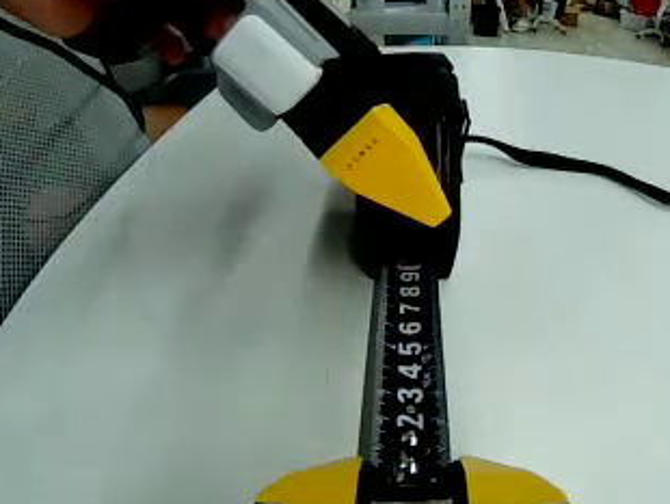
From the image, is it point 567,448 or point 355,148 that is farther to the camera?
point 355,148

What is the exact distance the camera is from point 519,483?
82 mm

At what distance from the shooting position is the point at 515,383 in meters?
0.14

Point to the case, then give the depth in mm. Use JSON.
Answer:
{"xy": [394, 243], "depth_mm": 186}

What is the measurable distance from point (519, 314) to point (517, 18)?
429.6cm

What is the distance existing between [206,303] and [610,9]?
582.8 centimetres

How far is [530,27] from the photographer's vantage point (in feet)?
11.79

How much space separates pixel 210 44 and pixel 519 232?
16.4cm

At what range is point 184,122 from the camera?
38.5 centimetres

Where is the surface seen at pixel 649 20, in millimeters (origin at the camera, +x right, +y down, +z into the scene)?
(3208, -2504, 3527)

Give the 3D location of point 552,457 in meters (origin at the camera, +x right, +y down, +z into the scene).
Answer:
(0.065, 0.066, 0.121)

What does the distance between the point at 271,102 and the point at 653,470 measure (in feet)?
0.58

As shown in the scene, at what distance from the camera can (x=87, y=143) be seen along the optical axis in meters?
0.31

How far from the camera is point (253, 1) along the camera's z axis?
0.14 metres

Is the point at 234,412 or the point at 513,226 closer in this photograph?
the point at 234,412

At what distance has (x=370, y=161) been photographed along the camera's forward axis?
15.6 cm

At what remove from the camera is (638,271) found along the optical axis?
178 millimetres

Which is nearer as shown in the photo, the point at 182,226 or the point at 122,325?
the point at 122,325
